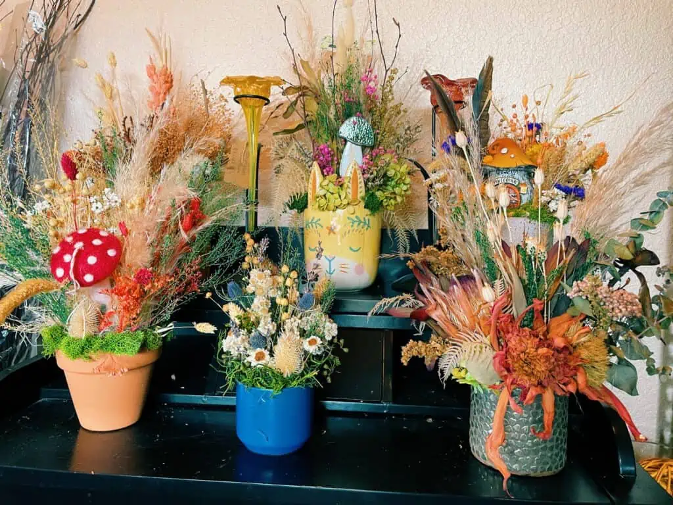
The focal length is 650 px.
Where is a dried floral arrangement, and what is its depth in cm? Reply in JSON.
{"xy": [278, 324], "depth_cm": 92.2}
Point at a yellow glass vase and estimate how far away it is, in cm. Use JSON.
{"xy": [253, 116], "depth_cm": 113.1}
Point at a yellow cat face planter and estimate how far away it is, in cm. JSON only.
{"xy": [342, 235], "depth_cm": 102.3}
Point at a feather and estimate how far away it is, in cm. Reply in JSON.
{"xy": [483, 101], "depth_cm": 98.5}
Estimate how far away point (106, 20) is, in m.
1.33
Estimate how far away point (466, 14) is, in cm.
124.6
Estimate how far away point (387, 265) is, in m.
1.18
